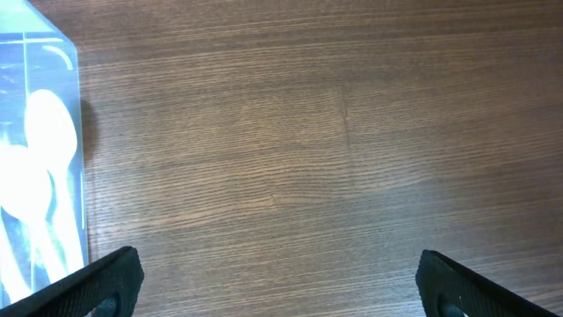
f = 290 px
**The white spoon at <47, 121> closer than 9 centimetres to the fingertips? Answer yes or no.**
no

